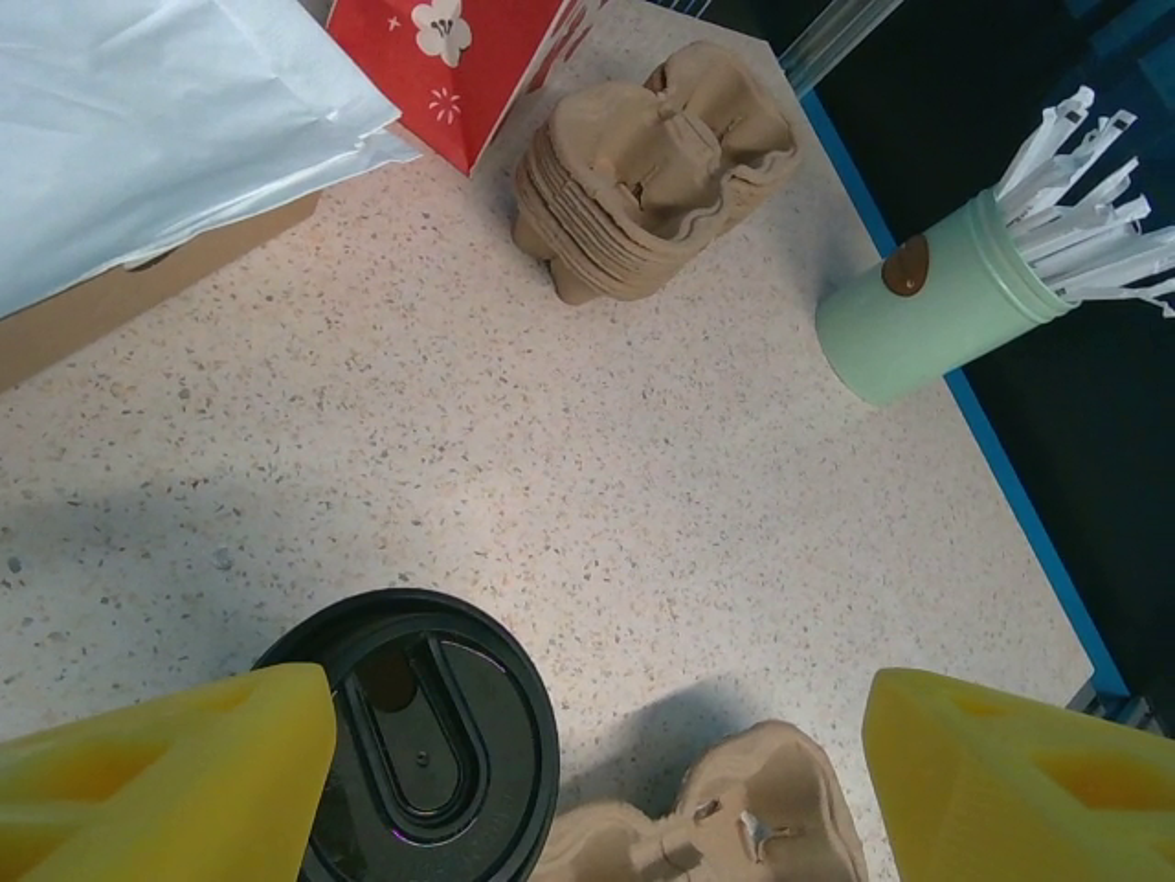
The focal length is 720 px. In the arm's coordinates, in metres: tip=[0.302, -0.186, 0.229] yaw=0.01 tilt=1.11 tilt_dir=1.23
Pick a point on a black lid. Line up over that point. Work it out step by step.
Black lid: at (419, 752)
Spot straight below the gripper: (361, 762)
Gap right in the picture ≈ 0.015 m
Gap up in the picture ≈ 0.004 m
Picture right, in the arm's axes = (cos(yaw), sin(yaw)) = (cos(0.01), sin(0.01)) = (1.000, 0.010)
Picture up, in the arm's axes = (-sin(yaw), cos(yaw)) = (-0.010, 1.000)
Move = gap right × picture right + gap up × picture up = 0.015 × (1.000, 0.010) + 0.004 × (-0.010, 1.000) = (0.015, 0.004) m
New position = tip + move = (0.302, -0.186) + (0.015, 0.004) = (0.317, -0.182) m
Length of the move = √(0.015² + 0.004²) = 0.016 m
Lined up before the move (within 0.02 m)? 0.016 < 0.02, so yes
